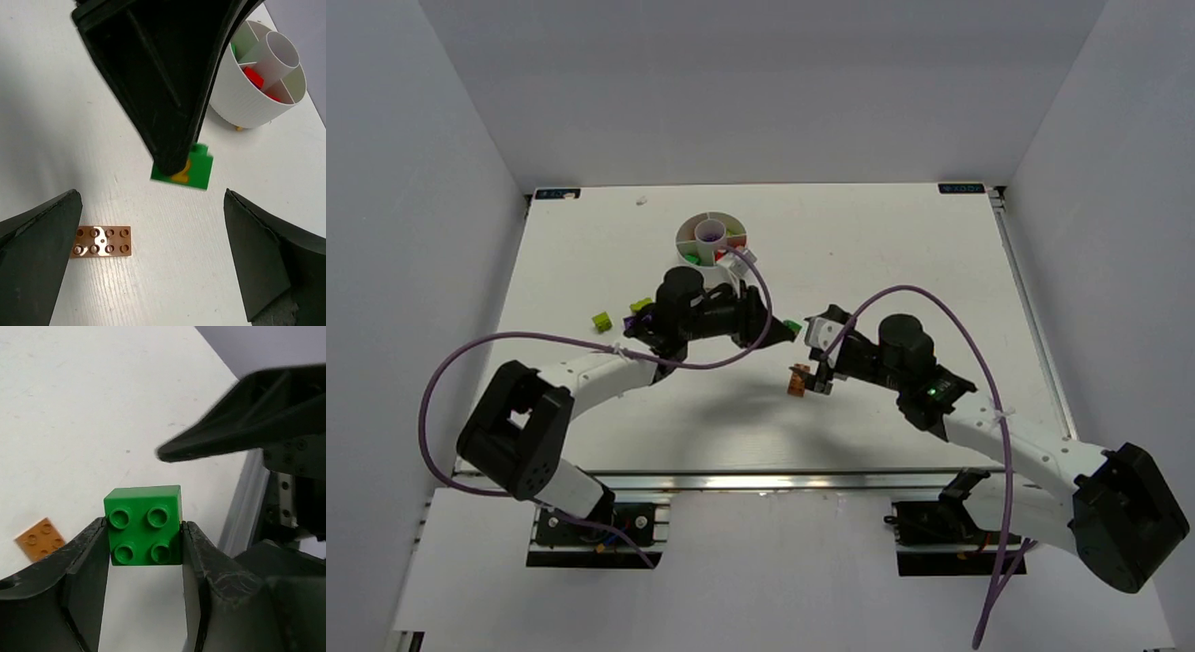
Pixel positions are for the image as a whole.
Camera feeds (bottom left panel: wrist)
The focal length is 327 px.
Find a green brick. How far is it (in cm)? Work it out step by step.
Location: (144, 525)
Opposite edges: (141, 487), (146, 565)
Apparent size = √((146 - 141)² + (565 - 487)²) = 78 px
True size ≈ 3.5 cm
Distance from the camera = focal length · true size / apparent size = 327 · 3.5 / 78 = 14.7 cm
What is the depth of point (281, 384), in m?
0.16
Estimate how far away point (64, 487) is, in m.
0.32
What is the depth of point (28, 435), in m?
0.31
